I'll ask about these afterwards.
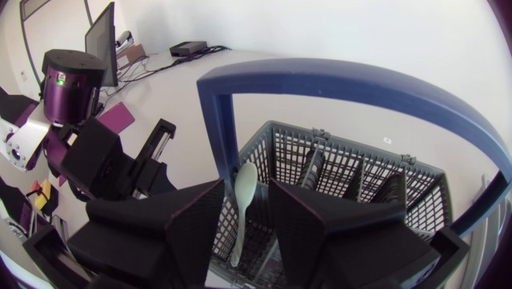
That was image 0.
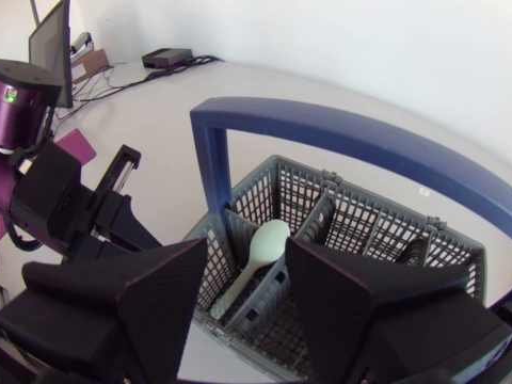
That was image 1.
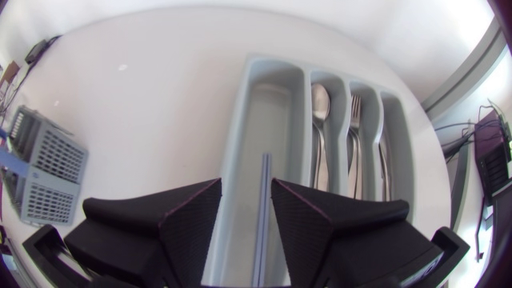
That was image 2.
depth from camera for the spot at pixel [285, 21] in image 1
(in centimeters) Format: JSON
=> {"result_cm": 55.6}
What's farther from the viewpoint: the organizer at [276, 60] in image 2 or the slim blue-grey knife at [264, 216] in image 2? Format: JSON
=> {"result": "organizer"}
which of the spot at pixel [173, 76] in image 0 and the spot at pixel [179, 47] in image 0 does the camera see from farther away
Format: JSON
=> {"result": "spot at pixel [179, 47] in image 0"}
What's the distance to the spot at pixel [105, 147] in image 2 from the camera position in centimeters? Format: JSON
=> {"result_cm": 22.8}
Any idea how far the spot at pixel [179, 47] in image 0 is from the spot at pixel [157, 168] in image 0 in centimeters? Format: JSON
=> {"result_cm": 92.4}
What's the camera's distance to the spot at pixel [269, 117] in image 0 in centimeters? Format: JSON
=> {"result_cm": 39.2}
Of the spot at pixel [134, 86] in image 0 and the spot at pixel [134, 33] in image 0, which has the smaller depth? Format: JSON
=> {"result": "spot at pixel [134, 86] in image 0"}
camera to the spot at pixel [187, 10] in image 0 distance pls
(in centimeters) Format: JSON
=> {"result_cm": 84.6}
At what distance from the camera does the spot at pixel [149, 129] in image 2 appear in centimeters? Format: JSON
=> {"result_cm": 24.6}
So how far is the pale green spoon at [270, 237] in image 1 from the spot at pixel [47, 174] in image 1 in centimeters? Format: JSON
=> {"result_cm": 14.4}
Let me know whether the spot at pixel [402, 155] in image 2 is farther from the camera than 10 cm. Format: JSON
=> {"result": true}
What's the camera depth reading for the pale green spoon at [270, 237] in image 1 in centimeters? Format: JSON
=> {"result_cm": 16.2}
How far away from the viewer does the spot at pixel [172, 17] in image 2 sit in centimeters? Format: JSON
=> {"result_cm": 38.5}
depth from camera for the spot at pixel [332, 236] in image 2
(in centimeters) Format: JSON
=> {"result_cm": 3.9}
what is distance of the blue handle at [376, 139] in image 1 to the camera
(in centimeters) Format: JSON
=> {"result_cm": 7.0}
